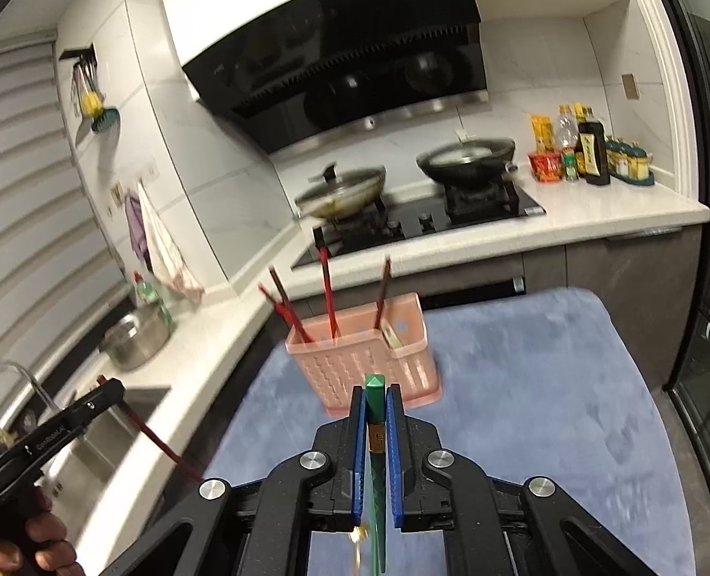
the point at (479, 124) depth: 1072 mm
the point at (229, 215) vs the point at (508, 357) nearer: the point at (508, 357)
the point at (298, 400) camera depth: 550 mm
depth to the point at (302, 62): 801 mm
far object the point at (268, 255) vs the point at (279, 358): the point at (268, 255)
